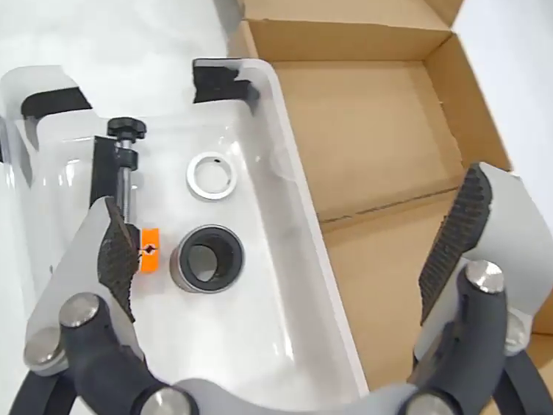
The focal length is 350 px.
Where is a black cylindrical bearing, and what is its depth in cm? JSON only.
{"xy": [226, 249], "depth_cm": 30.6}
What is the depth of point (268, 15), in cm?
36.1
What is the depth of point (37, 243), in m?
0.257
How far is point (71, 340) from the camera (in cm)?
7.1
